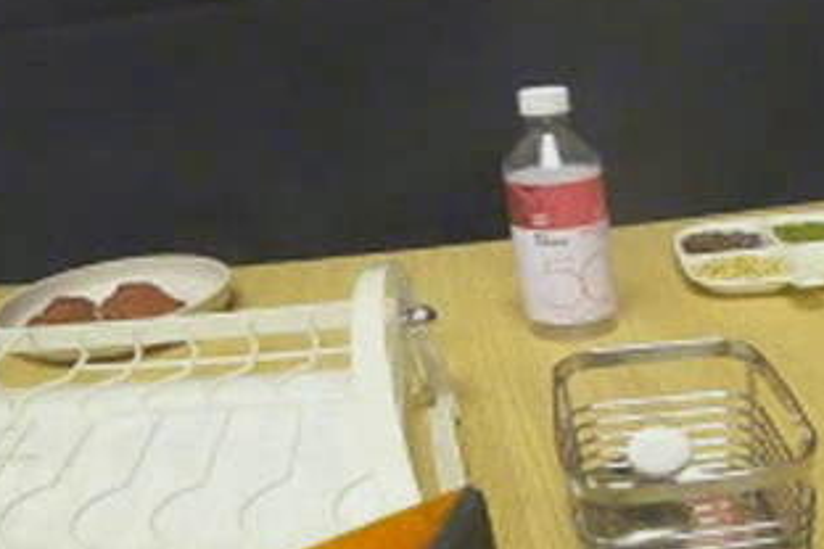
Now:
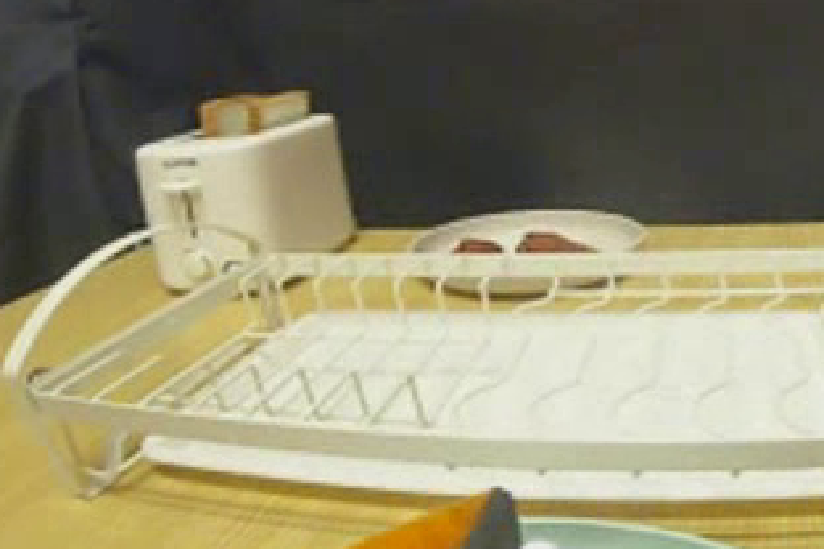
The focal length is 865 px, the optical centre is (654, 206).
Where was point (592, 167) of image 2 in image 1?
[199, 203]
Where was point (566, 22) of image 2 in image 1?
[167, 45]
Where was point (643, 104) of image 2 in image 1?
[238, 129]
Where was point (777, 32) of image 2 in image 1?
[374, 41]
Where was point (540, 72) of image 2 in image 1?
[132, 101]
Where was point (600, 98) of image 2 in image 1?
[195, 126]
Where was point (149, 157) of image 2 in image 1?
out of view
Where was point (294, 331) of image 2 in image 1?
out of view
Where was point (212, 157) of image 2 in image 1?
out of view
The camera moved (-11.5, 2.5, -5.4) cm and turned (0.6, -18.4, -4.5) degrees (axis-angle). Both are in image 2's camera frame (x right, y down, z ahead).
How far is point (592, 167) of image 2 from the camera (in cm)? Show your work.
In image 1: (199, 203)
Lens distortion: too large to triangulate
Estimated depth ~ 89.8 cm
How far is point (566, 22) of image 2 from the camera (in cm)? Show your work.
In image 1: (167, 45)
Lens distortion: too large to triangulate
Estimated depth ~ 86.2 cm
